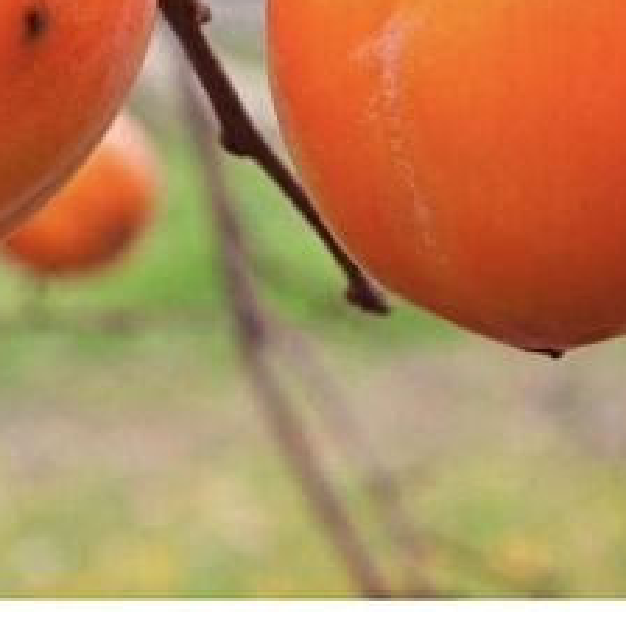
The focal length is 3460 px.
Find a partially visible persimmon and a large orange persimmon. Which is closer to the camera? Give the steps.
Partially visible persimmon: pixel (93, 208), depth ≈ 87.0 cm
Large orange persimmon: pixel (560, 20), depth ≈ 43.0 cm
Comparison: 43.0 < 87.0
Answer: large orange persimmon
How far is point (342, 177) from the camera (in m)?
0.443
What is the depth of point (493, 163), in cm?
43.5
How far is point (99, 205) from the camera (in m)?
0.873
